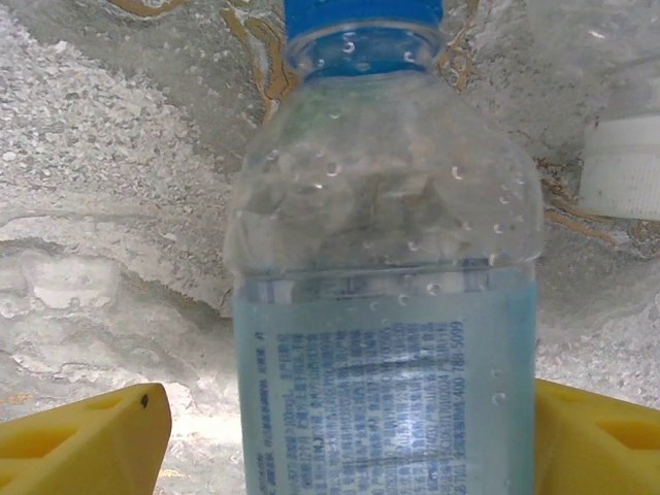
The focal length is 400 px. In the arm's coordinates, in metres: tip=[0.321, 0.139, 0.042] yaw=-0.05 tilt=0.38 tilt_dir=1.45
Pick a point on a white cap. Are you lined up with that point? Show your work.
White cap: pixel (624, 170)
Spot straight below the gripper: (335, 400)
Gap right in the image ≈ 0.060 m
Gap up in the image ≈ 0.051 m
Image right, in the arm's axes = (cos(yaw), sin(yaw)) = (cos(-0.05), sin(-0.05)) = (0.999, -0.050)
Image up, in the arm's axes = (-sin(yaw), cos(yaw)) = (0.050, 0.999)
Move = gap right × image right + gap up × image up = 0.060 × (0.999, -0.050) + 0.051 × (0.050, 0.999) = (0.062, 0.048) m
Target = tip + move = (0.321, 0.139) + (0.062, 0.048) = (0.383, 0.187) m
Distance to move = √(0.062² + 0.048²) = 0.078 m
Lined up (within 0.02 m)? 0.078 ≥ 0.02, so no
